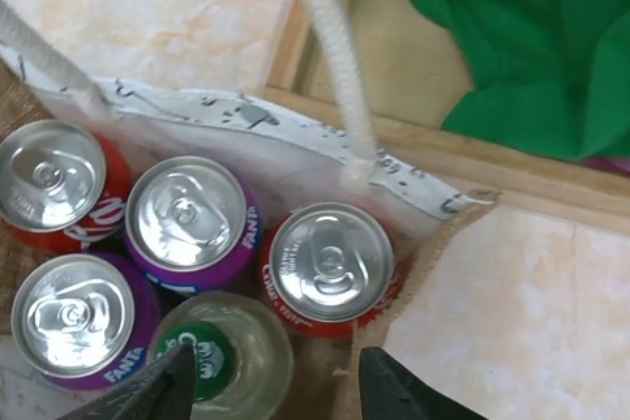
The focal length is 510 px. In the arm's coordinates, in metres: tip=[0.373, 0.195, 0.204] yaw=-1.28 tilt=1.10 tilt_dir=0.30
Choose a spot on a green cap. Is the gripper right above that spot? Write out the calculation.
Green cap: pixel (211, 360)
Spot straight below the gripper: (280, 366)
Error right in the image: about -0.021 m
Error up in the image: about -0.002 m
Image right, in the arm's axes = (cos(yaw), sin(yaw)) = (cos(-1.28), sin(-1.28)) = (0.287, -0.958)
Image up, in the arm's axes = (-sin(yaw), cos(yaw)) = (0.958, 0.287)
Move = error right * image right + error up * image up = -0.021 * (0.287, -0.958) + (-0.002) * (0.958, 0.287) = (-0.008, 0.020) m
Target = tip + move = (0.373, 0.195) + (-0.008, 0.020) = (0.365, 0.215) m
Distance to move = sqrt((-0.008)^2 + 0.020^2) = 0.022 m
Lined up (within 0.02 m)? 0.022 >= 0.02, so no
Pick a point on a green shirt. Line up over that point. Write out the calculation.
Green shirt: pixel (575, 42)
Spot straight below the gripper: (280, 366)
Error right in the image: about 0.162 m
Error up in the image: about 0.180 m
Image right, in the arm's axes = (cos(yaw), sin(yaw)) = (cos(-1.28), sin(-1.28)) = (0.287, -0.958)
Image up, in the arm's axes = (-sin(yaw), cos(yaw)) = (0.958, 0.287)
Move = error right * image right + error up * image up = 0.162 * (0.287, -0.958) + 0.180 * (0.958, 0.287) = (0.219, -0.104) m
Target = tip + move = (0.373, 0.195) + (0.219, -0.104) = (0.592, 0.091) m
Distance to move = sqrt(0.219^2 + (-0.104)^2) = 0.242 m
Lined up to begin with (within 0.02 m)? 0.242 >= 0.02, so no
